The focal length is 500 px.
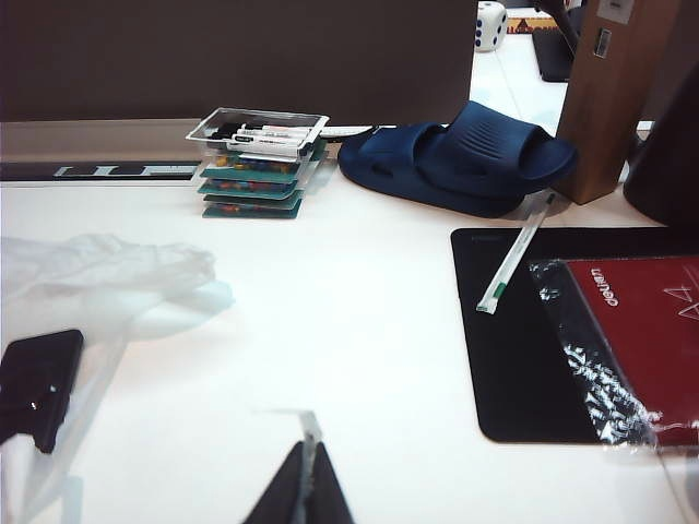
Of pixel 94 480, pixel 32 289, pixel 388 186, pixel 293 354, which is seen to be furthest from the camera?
pixel 388 186

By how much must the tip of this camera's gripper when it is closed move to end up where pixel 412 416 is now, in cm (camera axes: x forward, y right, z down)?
(32.9, 5.7, 9.6)

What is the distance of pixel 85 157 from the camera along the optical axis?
2.717ft

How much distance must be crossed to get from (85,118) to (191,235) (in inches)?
14.53

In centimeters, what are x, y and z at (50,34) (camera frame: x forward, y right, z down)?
(74.3, -45.6, -33.8)

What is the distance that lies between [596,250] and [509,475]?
0.301 metres

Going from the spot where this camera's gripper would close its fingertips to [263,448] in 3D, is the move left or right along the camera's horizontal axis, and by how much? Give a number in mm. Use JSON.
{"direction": "left", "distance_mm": 67}

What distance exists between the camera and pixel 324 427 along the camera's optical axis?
42.2 centimetres

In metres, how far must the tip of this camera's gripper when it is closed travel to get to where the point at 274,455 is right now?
0.337

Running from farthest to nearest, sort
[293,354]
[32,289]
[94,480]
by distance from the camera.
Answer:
[32,289], [293,354], [94,480]

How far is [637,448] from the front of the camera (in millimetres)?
392

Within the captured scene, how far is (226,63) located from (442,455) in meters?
0.637

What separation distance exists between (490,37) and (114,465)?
42.01 inches

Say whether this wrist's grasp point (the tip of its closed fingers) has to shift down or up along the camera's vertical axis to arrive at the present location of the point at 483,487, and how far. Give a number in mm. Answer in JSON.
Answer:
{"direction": "down", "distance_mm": 134}

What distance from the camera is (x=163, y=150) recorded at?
0.819 meters

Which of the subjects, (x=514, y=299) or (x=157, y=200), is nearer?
(x=514, y=299)

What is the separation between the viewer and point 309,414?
1.419 feet

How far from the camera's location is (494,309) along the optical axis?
0.506 metres

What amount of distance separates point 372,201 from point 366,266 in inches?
5.42

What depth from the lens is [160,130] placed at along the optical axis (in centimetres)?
79.9

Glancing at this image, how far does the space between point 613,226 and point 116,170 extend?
0.722 m

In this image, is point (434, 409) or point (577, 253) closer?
point (434, 409)

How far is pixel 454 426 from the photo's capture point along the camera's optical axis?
41.6cm

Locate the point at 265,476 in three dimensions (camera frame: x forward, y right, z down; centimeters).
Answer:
(39.2, -7.1, 17.0)

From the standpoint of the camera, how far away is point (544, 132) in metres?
0.625

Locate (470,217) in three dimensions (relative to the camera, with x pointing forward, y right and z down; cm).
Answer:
(63.9, 14.7, -5.5)
